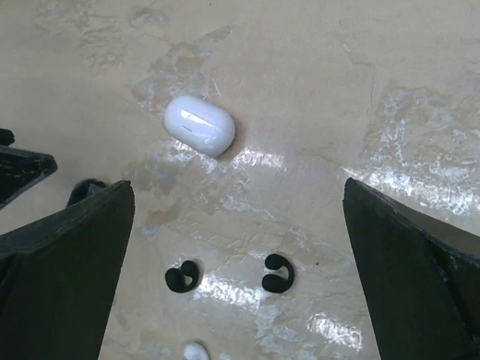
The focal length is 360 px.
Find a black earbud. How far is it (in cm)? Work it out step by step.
Location: (273, 283)
Endpoints: (276, 293), (281, 255)
Size in pixels = sqrt((281 - 276)^2 + (293 - 255)^2) = 38 px
Actual size: about 2.6 cm
Distance from the camera = focal length * actual size / size in pixels = 360 * 2.6 / 38 = 24.6 cm
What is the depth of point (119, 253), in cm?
13.1
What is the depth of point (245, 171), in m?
0.296
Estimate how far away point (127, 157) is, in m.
0.342
